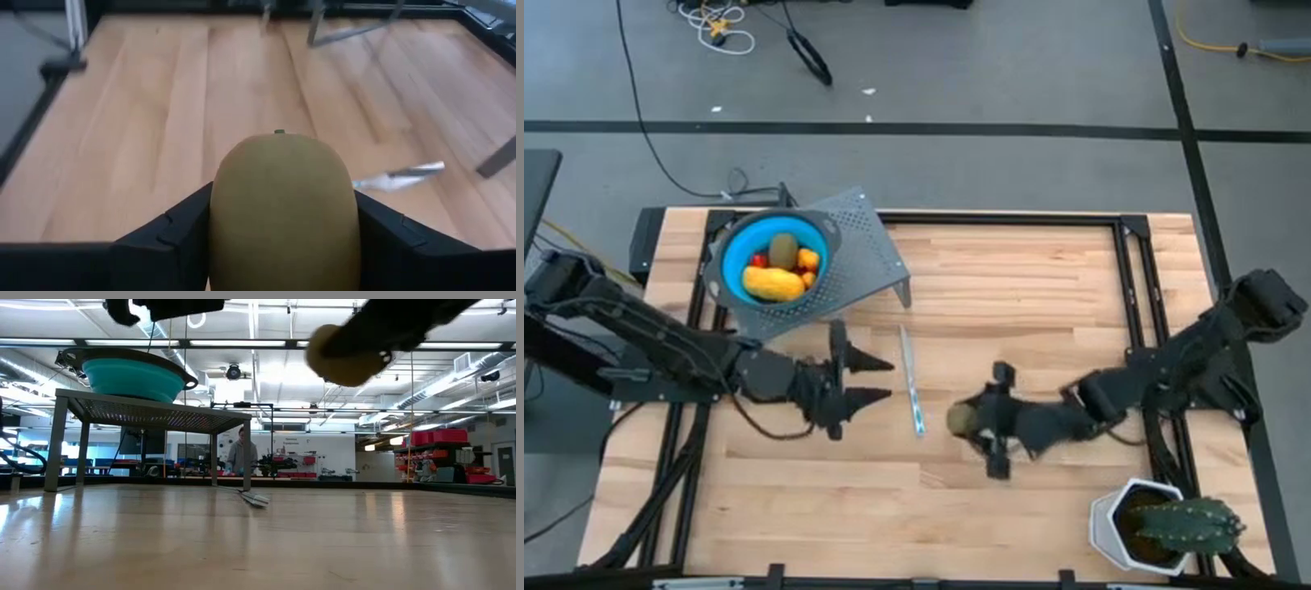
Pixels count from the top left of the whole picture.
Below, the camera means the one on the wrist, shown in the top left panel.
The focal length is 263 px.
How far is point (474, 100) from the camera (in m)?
0.39
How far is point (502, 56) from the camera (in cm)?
46.8
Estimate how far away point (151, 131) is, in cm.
31.2
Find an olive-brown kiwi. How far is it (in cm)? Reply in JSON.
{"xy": [284, 211], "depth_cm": 7.3}
